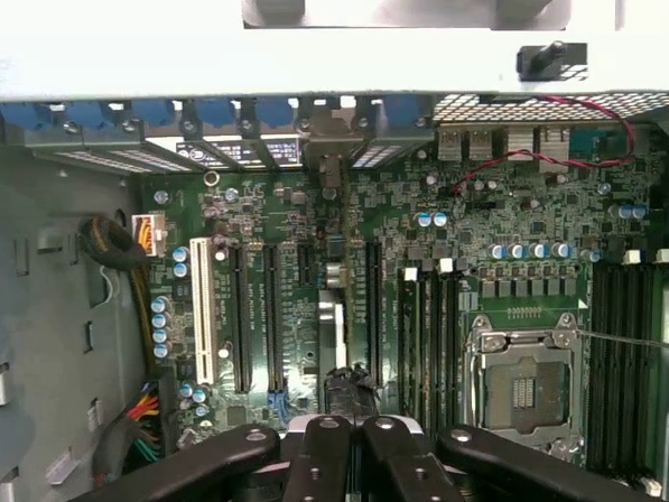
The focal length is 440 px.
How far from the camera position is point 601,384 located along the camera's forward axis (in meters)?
0.28

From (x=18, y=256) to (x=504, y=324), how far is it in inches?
10.09

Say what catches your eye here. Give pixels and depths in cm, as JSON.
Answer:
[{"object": "gpu", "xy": [331, 328], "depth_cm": 20.8}, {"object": "CPU socket", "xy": [525, 377], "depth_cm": 27.8}]

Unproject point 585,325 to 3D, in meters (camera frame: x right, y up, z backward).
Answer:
(0.160, -0.047, -0.281)

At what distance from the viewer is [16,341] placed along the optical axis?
6.14 inches

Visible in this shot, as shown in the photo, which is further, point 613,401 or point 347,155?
point 613,401

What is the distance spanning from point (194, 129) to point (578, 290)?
0.25 metres

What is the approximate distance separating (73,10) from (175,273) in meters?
0.17

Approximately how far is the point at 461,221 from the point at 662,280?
135mm

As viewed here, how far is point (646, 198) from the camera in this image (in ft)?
0.91

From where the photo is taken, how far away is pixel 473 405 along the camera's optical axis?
278 millimetres

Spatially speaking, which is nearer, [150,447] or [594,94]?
[594,94]

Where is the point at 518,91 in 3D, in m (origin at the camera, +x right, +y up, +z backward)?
(0.049, 0.043, -0.118)

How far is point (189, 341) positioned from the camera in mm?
267

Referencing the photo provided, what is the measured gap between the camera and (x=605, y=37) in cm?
11.8

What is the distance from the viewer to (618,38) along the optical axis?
0.386 ft

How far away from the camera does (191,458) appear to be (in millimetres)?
91

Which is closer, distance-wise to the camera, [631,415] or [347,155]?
[347,155]
